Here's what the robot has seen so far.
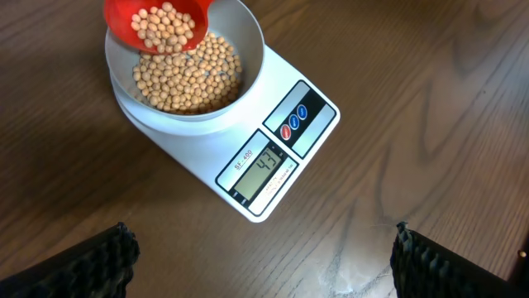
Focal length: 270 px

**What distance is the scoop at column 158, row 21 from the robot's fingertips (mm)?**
184 millimetres.

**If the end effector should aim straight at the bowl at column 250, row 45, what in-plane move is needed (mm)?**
Left: 15 millimetres, up: 50 millimetres.

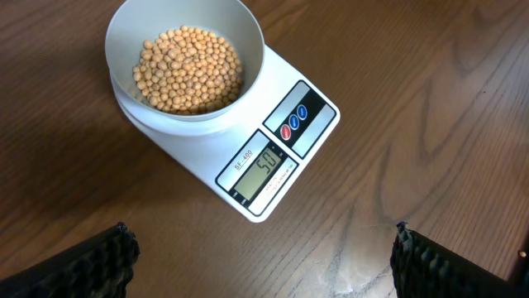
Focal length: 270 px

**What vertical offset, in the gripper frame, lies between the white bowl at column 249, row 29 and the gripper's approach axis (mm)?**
Up: 63 millimetres.

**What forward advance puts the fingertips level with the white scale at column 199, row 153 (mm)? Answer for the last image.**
154 millimetres.

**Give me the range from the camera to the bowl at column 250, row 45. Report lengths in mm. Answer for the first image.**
240 millimetres.

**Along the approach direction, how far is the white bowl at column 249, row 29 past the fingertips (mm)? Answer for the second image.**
185 millimetres.

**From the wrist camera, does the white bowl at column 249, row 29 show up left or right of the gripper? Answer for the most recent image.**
Left.

